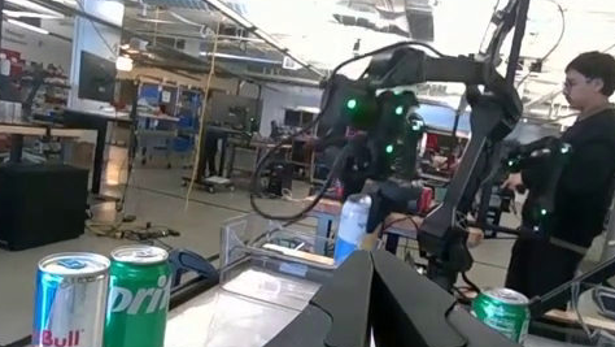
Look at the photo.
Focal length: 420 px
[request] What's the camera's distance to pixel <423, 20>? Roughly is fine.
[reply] It's about 4.8 meters away.
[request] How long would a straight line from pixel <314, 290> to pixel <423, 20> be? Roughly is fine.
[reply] Straight line: 4.7 meters.
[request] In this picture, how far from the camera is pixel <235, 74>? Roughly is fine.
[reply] It's roughly 5.6 meters from the lens.
